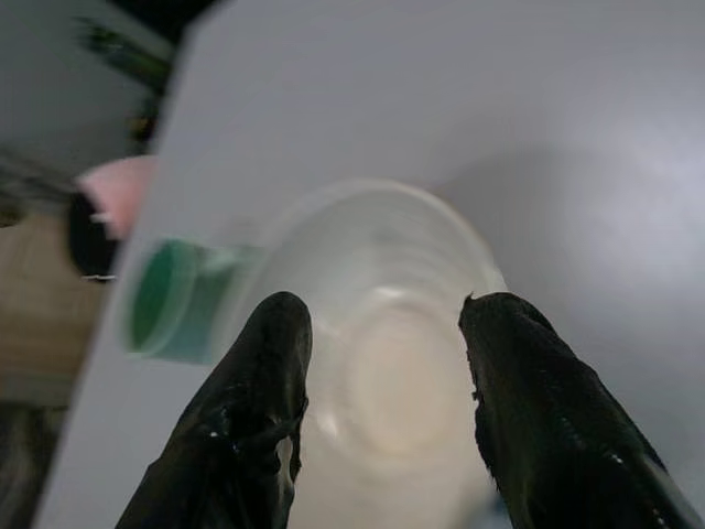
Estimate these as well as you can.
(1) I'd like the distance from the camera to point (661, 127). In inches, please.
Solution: Roughly 7.3 inches
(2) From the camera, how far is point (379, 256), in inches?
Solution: Roughly 8.6 inches
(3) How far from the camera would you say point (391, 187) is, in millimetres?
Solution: Roughly 195 millimetres
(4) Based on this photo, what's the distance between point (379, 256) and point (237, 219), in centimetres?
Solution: Roughly 21.6 centimetres
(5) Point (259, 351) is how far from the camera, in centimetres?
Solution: Roughly 7.5 centimetres
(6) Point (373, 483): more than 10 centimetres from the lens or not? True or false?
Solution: True
